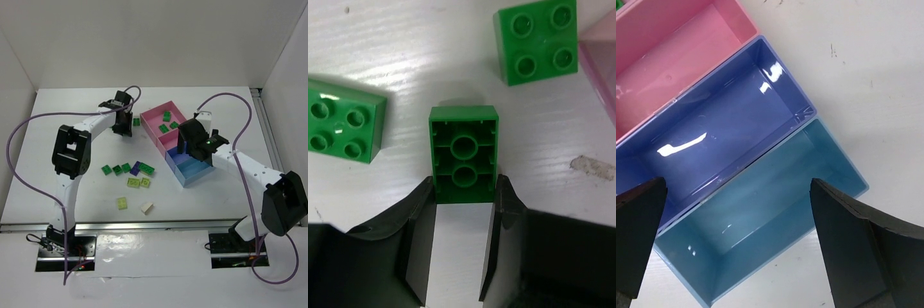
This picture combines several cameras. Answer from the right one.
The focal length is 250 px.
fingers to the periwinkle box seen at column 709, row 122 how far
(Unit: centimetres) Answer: 12.6 cm
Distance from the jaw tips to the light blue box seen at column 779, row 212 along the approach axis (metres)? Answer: 0.044 m
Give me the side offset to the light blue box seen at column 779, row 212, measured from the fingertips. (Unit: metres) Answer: 0.041 m right
